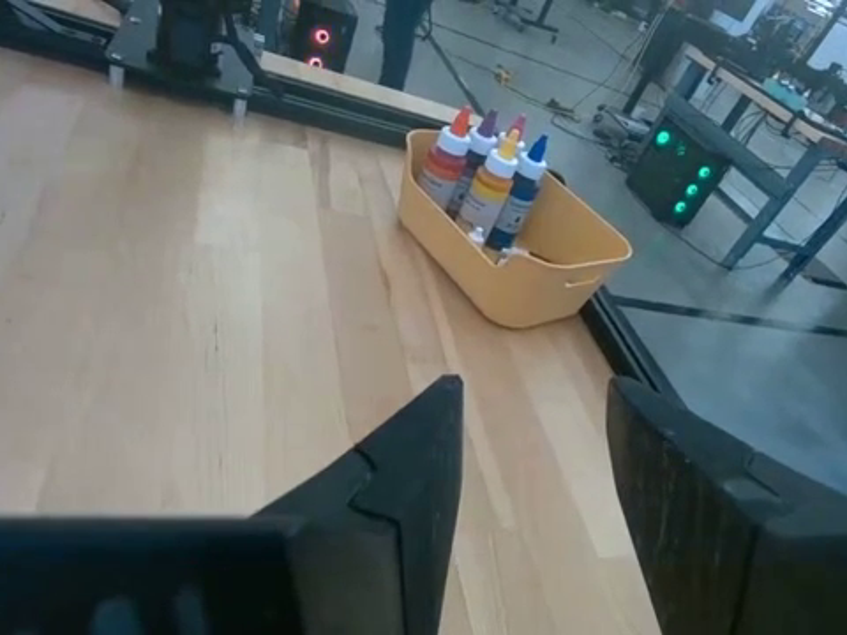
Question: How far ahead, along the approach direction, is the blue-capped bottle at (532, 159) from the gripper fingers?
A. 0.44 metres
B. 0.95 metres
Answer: A

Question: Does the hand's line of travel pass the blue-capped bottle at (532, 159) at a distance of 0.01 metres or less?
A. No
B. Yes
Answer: A

